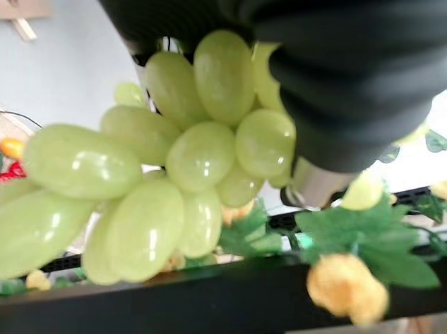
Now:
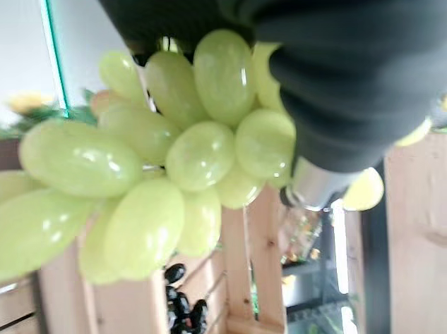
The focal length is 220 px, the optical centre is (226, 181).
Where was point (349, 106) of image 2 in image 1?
on the gripper
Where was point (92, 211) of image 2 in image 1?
moved
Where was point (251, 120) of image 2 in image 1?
moved
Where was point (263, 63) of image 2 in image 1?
moved
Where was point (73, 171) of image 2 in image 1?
moved
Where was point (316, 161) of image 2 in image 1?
on the gripper
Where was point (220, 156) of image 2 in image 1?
moved
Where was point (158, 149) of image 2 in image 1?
moved
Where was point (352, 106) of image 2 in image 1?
on the gripper
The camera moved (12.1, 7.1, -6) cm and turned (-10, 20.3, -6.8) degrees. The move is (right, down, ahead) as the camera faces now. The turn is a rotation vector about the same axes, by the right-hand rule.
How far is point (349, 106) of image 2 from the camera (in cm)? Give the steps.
Match in image 1: it moves with the camera, so can't triangulate
Estimated depth ≈ 4.8 cm
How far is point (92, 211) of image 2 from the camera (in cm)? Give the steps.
Match in image 1: it moved, so can't triangulate
Estimated depth ≈ 8.4 cm
